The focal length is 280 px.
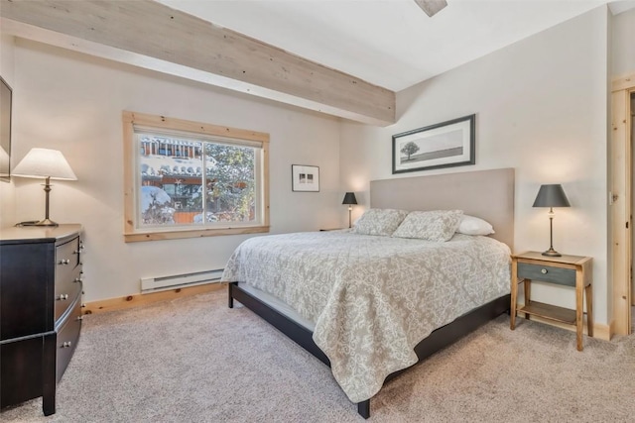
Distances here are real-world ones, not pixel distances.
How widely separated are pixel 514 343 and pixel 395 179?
7.59 ft

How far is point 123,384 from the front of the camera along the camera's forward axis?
1.68 m

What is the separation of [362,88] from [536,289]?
2909mm

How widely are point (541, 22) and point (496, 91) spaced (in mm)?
628

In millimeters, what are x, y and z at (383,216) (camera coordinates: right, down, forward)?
(792, 60, 3305)

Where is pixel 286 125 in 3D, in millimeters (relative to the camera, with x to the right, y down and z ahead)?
(-473, -1305, 4164)

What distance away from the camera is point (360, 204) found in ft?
14.8

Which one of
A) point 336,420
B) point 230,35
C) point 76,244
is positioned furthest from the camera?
point 230,35

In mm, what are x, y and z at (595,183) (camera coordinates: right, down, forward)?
(2311, -231, 2287)

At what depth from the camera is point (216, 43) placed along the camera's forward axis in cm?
237

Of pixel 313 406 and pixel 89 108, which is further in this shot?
pixel 89 108

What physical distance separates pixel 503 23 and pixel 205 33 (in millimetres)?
2612

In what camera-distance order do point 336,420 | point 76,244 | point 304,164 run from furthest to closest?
point 304,164 > point 76,244 > point 336,420

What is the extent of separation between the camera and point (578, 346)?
204 centimetres

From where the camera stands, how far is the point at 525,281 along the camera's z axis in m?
2.67

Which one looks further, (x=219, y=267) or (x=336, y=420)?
(x=219, y=267)

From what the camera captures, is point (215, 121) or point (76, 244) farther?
point (215, 121)

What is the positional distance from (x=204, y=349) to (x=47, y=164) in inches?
78.3

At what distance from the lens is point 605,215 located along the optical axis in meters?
2.24

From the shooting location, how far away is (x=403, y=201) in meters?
3.75

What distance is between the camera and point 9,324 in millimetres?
1354

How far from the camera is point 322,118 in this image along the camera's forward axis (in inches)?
181

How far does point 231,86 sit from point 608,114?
323 cm
